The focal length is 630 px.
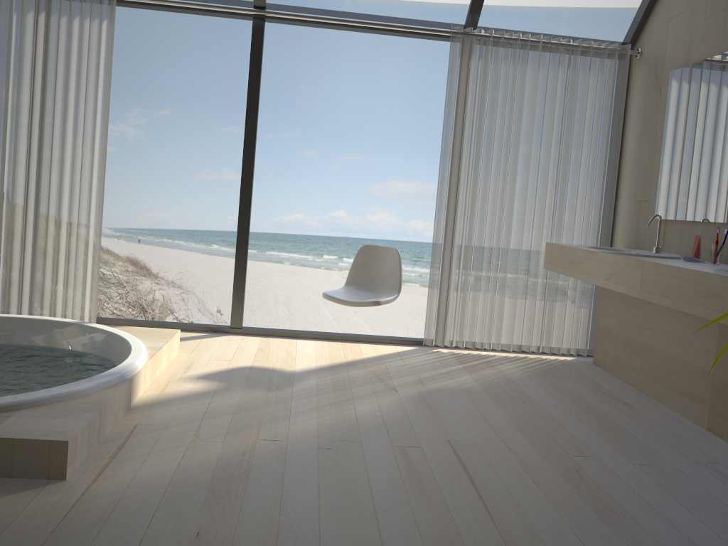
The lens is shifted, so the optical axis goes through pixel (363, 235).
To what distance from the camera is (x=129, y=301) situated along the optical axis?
44.2 feet

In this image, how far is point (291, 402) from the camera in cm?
286

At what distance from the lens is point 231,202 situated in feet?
46.2

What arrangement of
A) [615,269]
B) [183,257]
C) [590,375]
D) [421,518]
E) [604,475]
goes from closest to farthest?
[421,518] → [604,475] → [615,269] → [590,375] → [183,257]

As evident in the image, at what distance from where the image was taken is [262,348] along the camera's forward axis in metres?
3.82

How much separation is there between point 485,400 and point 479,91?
79.5 inches

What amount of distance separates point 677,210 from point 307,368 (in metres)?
2.24

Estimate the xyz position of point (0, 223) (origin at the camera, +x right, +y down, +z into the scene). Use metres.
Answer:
(-2.24, -0.07, 3.88)

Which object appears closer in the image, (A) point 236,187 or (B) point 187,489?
(B) point 187,489

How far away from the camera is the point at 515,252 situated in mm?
4152

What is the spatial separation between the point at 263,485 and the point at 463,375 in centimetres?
179

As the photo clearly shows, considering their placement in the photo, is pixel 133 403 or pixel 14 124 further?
pixel 14 124

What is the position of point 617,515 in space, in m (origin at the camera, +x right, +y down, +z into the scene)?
(0.81, 0.90, 2.01)

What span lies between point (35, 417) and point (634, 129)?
373 cm

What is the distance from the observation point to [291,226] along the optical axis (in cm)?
1435

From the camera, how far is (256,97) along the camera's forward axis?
13.3ft

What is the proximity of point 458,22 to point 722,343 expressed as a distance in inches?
487

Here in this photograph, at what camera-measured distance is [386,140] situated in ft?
47.0

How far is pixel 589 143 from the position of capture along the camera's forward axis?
413cm

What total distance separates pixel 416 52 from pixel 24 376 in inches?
496

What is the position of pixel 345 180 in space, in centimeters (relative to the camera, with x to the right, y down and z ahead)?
(-41, -124, 1437)

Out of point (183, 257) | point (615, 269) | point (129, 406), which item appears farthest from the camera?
point (183, 257)

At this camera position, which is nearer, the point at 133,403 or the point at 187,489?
the point at 187,489
